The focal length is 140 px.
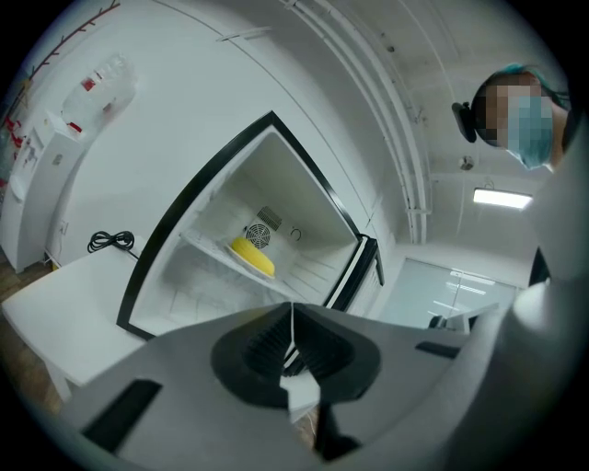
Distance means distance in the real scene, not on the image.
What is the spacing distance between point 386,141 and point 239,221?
5.633 ft

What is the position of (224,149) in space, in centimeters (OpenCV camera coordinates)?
(-10.2, -12.6, 17.1)

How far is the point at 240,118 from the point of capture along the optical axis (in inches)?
27.33

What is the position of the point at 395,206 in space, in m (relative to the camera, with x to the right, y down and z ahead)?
(1.783, -0.509, 2.102)

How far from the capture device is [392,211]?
2099 millimetres

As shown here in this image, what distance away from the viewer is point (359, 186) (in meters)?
1.46

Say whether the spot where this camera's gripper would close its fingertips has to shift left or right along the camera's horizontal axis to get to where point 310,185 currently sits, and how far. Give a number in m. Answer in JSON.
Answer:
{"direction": "right", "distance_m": 0.028}

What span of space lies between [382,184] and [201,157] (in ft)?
7.08

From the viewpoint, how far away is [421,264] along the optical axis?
190.7 cm

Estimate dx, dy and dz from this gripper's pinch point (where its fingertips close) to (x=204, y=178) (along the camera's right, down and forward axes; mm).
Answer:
(-131, -132, 55)

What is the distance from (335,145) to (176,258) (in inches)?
57.37

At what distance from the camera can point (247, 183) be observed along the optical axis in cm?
38.8

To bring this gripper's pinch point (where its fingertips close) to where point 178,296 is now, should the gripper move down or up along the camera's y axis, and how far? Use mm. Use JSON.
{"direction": "down", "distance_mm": 98}

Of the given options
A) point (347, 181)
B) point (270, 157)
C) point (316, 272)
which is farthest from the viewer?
point (347, 181)

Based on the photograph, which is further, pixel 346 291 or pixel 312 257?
pixel 312 257

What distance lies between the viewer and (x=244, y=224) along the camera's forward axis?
1.338 ft

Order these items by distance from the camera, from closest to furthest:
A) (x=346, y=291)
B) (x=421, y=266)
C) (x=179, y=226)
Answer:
(x=179, y=226) → (x=346, y=291) → (x=421, y=266)

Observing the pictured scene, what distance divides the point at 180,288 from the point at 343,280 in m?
0.45

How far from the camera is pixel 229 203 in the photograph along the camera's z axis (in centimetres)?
37.2

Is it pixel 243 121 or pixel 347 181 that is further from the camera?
pixel 347 181

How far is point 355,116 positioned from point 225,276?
197.4cm

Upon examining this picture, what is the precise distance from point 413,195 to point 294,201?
2027 millimetres

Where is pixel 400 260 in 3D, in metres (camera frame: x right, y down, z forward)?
(2.005, 0.479, 2.208)

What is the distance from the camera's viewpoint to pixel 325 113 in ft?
3.41

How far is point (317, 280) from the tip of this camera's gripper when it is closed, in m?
0.31

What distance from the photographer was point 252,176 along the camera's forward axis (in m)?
0.38

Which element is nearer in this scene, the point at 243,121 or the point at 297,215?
the point at 297,215
